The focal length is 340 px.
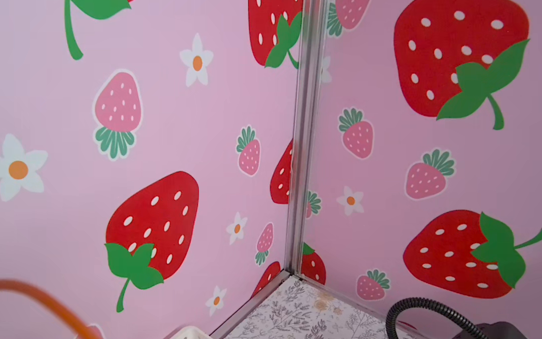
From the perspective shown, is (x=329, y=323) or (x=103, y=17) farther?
(x=329, y=323)

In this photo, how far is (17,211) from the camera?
0.33 meters

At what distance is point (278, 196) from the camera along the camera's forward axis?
774 mm

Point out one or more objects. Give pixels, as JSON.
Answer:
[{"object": "orange cable", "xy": [49, 293]}]

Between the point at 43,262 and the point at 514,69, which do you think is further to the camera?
the point at 514,69

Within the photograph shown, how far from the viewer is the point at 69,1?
0.35 metres

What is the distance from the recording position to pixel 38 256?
0.35m

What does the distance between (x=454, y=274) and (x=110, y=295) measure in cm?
62.3

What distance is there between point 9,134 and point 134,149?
147 mm

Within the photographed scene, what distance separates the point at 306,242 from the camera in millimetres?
864

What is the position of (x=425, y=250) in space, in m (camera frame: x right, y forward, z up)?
(0.298, 0.692, -0.155)

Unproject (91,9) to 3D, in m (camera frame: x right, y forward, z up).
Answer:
(-0.192, 0.367, 0.155)

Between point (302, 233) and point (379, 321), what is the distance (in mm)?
260

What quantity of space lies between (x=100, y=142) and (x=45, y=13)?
0.13 meters

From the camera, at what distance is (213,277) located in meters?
0.64

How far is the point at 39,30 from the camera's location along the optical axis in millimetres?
328

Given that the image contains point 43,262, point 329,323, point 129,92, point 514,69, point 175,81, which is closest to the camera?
point 43,262

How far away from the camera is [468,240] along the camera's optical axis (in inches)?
25.34
